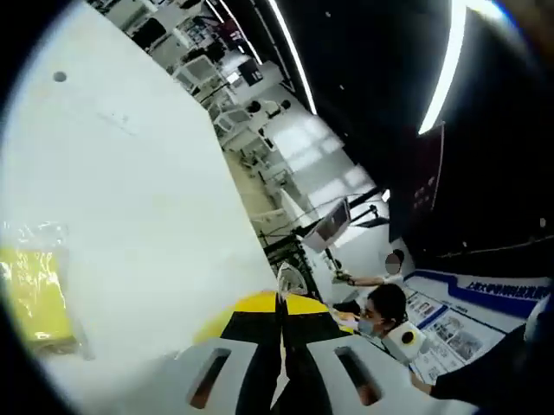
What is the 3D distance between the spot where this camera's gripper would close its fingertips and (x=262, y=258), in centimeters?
45.7

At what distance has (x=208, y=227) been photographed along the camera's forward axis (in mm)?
383

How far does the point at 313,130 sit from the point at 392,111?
3.049 meters

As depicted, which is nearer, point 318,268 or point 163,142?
point 163,142

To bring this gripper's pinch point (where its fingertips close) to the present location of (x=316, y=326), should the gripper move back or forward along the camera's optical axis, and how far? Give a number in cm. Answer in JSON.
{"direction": "back", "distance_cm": 6.1}

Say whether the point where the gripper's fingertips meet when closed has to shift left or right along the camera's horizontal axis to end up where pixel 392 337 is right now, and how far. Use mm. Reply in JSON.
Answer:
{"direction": "right", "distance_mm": 195}

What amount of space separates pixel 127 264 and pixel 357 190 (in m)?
4.782

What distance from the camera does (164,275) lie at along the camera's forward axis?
0.208 meters

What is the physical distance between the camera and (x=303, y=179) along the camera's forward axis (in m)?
4.756

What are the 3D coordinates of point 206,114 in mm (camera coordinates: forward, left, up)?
(839, 399, 501)

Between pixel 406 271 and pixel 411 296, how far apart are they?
4.959 feet

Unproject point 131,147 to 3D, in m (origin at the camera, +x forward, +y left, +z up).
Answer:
(0.246, 0.282, 0.113)

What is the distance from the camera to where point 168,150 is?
370mm

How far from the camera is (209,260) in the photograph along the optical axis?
1.062 ft

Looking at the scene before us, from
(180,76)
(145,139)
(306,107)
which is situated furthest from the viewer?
(306,107)

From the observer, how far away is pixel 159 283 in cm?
19.2

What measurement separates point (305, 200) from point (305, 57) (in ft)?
11.857

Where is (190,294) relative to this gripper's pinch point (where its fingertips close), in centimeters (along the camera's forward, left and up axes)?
(10.8, 13.4, -8.2)

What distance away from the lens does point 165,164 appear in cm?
33.8

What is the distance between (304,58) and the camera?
10.718 ft

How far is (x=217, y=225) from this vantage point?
0.426m

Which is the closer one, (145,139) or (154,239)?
(154,239)

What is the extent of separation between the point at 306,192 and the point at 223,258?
14.410 ft

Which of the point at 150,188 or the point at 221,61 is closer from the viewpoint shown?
the point at 150,188

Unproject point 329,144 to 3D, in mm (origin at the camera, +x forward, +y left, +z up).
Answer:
(4830, -1375, 1769)

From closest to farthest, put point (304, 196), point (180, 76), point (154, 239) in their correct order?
point (154, 239) → point (180, 76) → point (304, 196)

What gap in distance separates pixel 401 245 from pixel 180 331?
4853mm
